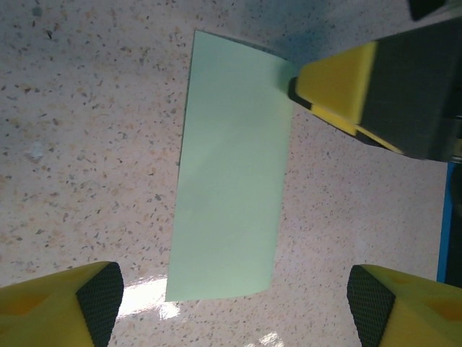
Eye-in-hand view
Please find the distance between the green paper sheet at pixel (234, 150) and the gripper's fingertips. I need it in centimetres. 13.9 cm
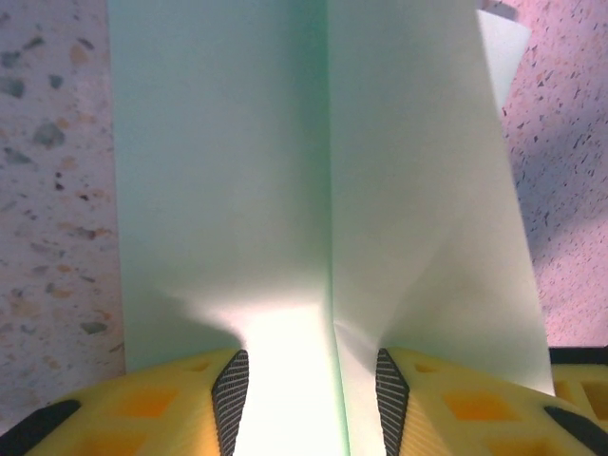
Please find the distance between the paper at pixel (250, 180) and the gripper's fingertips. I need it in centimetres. 4.9 cm
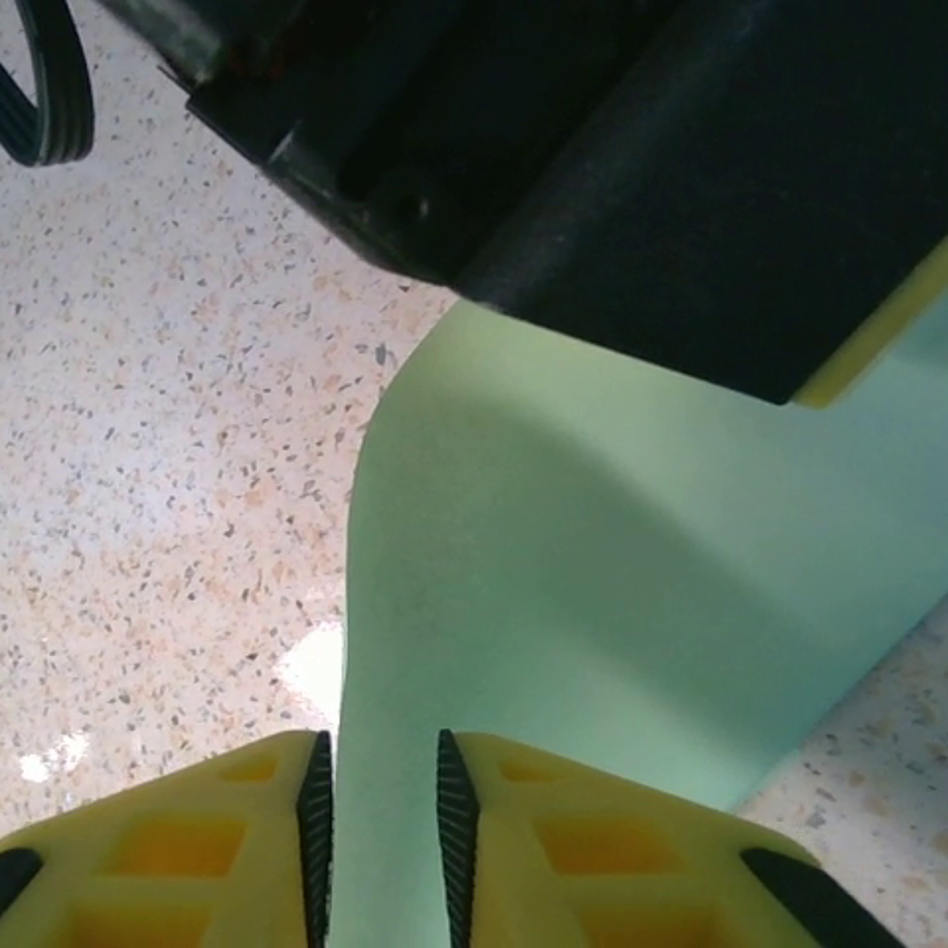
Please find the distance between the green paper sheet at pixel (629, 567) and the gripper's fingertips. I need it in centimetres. 7.2 cm
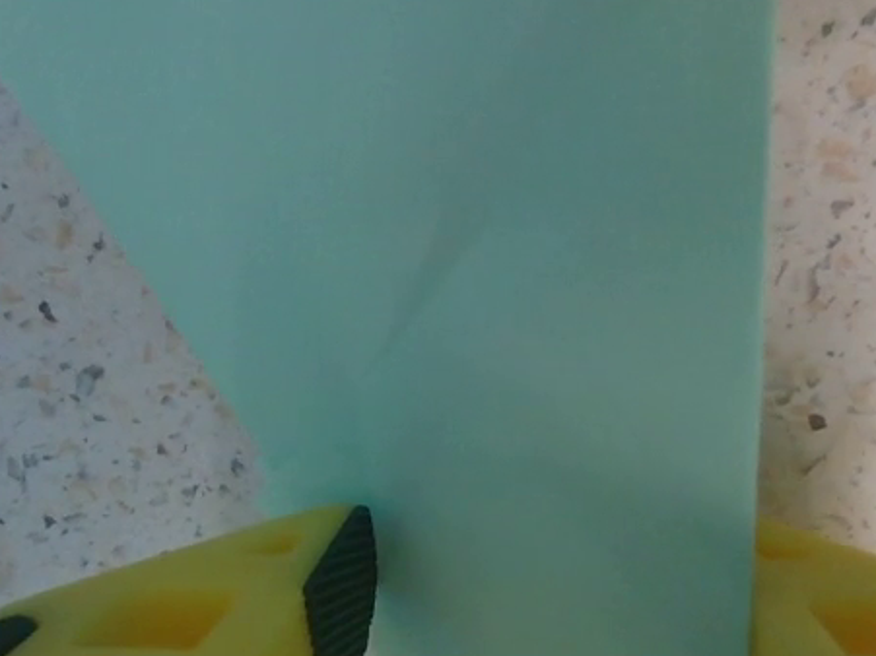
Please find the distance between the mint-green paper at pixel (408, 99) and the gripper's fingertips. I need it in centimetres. 5.7 cm
